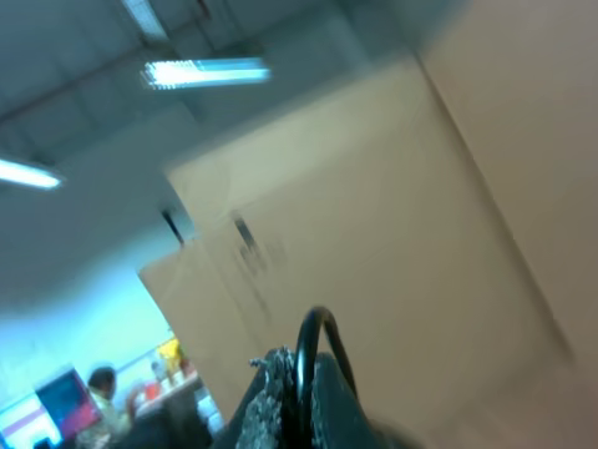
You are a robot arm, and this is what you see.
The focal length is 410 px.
Q: At what distance from the camera does pixel column 55, row 271 appear? Roughly is fine. Reply in plain English.
A: Pixel column 55, row 271 sits about 3.5 meters away.
Q: How far away does pixel column 160, row 90 sit from the point where this was shot? Roughly is fine. Reply in plain English.
A: Looks like 3.3 meters.
Q: Estimate depth: pixel column 579, row 53. Roughly is fine. Reply in plain English.
A: About 0.5 meters.
Q: What's the depth of pixel column 24, row 247 in this frame? Roughly is fine. Reply in plain English.
A: Close to 3.5 meters.
Q: How far is pixel column 128, row 56 from where the picture was taken? Roughly is fine. Reply in plain English.
A: Somewhere near 2.8 meters.
Q: Pick the nearer of pixel column 441, row 76 and pixel column 57, row 77. Reply in plain English.
A: Pixel column 441, row 76 is the nearer one.
